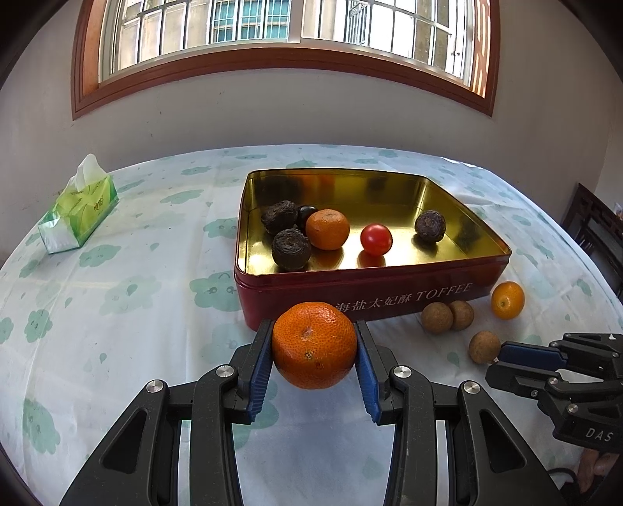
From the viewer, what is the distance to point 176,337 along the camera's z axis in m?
0.142

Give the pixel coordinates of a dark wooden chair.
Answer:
(600,237)

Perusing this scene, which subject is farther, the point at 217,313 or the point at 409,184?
the point at 409,184

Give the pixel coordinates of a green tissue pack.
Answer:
[79, 210]

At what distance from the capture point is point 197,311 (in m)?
0.162

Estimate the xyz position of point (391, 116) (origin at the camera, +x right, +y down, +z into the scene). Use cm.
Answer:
(24.8, -46.5, 62.4)

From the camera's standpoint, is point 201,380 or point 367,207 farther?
point 367,207

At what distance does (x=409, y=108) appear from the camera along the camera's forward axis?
1.999 ft

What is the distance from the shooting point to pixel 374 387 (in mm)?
73

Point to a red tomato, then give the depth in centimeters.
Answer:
(375, 238), 21.1 centimeters

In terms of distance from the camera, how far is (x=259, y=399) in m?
0.077

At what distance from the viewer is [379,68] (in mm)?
511

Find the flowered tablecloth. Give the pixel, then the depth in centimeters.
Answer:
(116, 311), 14.9 centimeters

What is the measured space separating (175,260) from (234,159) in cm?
32.6

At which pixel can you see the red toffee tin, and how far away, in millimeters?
(370, 288), 142 millimeters

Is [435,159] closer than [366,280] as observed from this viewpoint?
No

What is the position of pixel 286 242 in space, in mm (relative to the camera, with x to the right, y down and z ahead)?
(-21, -17, 196)

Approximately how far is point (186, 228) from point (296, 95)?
53.8cm

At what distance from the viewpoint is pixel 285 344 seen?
9.8cm

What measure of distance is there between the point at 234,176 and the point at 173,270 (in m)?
0.237

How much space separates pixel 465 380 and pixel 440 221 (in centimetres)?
17.3

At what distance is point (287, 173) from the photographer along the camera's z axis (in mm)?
260
